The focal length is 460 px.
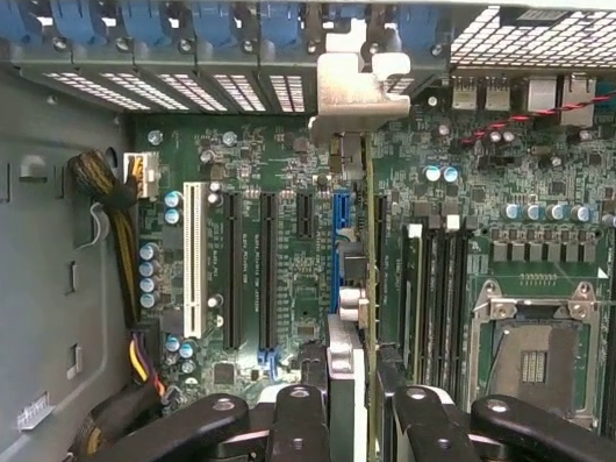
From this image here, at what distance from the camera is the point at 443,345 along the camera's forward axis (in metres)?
0.26

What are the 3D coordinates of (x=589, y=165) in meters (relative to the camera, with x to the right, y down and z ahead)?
(0.162, -0.037, 0.255)

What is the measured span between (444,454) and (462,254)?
189 millimetres

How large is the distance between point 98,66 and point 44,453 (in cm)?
15.4

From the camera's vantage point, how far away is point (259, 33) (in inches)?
5.70

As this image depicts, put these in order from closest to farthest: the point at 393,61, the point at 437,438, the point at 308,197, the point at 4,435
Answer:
the point at 437,438 → the point at 393,61 → the point at 4,435 → the point at 308,197

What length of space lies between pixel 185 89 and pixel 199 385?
170 millimetres

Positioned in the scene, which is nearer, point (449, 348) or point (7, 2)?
point (7, 2)

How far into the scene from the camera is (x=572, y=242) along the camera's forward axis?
0.849ft

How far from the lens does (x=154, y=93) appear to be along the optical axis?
19.7 cm

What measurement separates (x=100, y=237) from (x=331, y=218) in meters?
0.12

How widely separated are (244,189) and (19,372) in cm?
13.6

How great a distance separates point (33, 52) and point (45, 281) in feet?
0.29

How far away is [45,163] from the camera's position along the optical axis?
0.605 ft

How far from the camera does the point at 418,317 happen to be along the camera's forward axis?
9.58 inches

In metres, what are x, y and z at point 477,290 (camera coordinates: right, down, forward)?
(0.098, 0.034, 0.263)

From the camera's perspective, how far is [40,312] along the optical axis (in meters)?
0.18

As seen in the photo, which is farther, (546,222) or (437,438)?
(546,222)

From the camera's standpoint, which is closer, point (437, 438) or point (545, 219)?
point (437, 438)

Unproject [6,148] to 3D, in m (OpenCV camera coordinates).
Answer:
(-0.105, -0.029, 0.160)

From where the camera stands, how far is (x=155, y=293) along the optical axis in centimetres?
26.2

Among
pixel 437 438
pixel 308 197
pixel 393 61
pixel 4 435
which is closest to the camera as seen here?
pixel 437 438

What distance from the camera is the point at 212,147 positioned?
257mm
